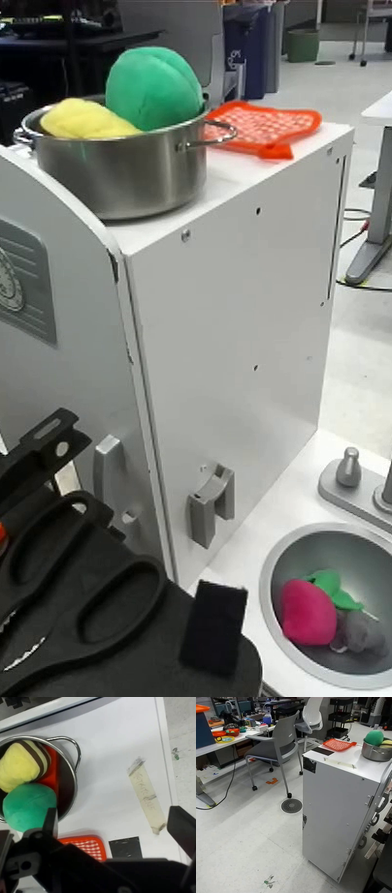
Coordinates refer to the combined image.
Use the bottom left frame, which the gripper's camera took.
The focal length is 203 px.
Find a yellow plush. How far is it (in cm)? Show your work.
Location: (15, 768)
Endpoints: (11, 745), (28, 782)
Span in pixels = sqrt((28 - 11)^2 + (782 - 745)^2) = 41 px
Real span: about 4.7 cm
Depth = focal length * real span / span in pixels = 203 * 4.7 / 41 = 23.3 cm
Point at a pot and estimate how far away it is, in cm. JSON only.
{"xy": [68, 789], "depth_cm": 27.3}
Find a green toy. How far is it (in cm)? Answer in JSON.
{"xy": [26, 804], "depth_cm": 22.9}
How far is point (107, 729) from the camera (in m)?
0.270
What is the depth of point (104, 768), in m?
0.290
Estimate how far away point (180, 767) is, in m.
1.060
